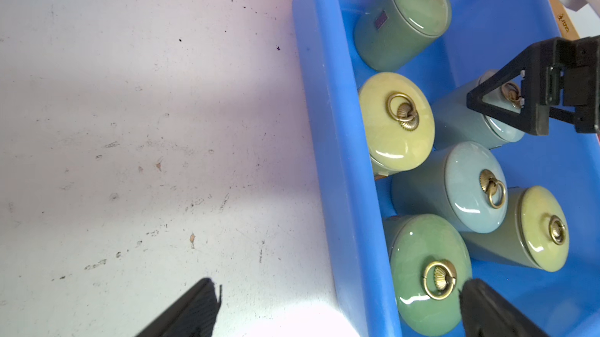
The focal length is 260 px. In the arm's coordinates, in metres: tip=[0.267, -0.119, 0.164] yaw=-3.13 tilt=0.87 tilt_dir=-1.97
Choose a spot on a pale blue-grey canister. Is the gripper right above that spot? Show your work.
Pale blue-grey canister: at (459, 120)
Where the gripper would land: (264, 260)
Gap right in the picture ≈ 0.192 m
Gap up in the picture ≈ 0.133 m
Picture right, in the arm's axes = (cos(yaw), sin(yaw)) = (cos(-3.13), sin(-3.13)) = (-1.000, -0.012)
Picture up, in the arm's axes = (-sin(yaw), cos(yaw)) = (0.012, -1.000)
Move = gap right · picture right + gap up · picture up = 0.192 · (-1.000, -0.012) + 0.133 · (0.012, -1.000) = (-0.190, -0.135) m
New position = tip + move = (0.267, -0.119) + (-0.190, -0.135) = (0.077, -0.254) m
Distance to move = √((-0.190)² + (-0.135)²) = 0.233 m
Lined up (within 0.02 m)? 0.233 ≥ 0.02, so no
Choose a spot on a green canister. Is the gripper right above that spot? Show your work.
Green canister: at (427, 272)
Where the gripper would land: (264, 260)
Gap right in the picture ≈ 0.101 m
Gap up in the picture ≈ -0.005 m
Picture right, in the arm's axes = (cos(yaw), sin(yaw)) = (cos(-3.13), sin(-3.13)) = (-1.000, -0.012)
Picture up, in the arm's axes = (-sin(yaw), cos(yaw)) = (0.012, -1.000)
Move = gap right · picture right + gap up · picture up = 0.101 · (-1.000, -0.012) + (-0.005) · (0.012, -1.000) = (-0.101, 0.004) m
New position = tip + move = (0.267, -0.119) + (-0.101, 0.004) = (0.166, -0.115) m
Distance to move = √((-0.101)² + 0.004²) = 0.101 m
Lined up (within 0.02 m)? 0.101 ≥ 0.02, so no
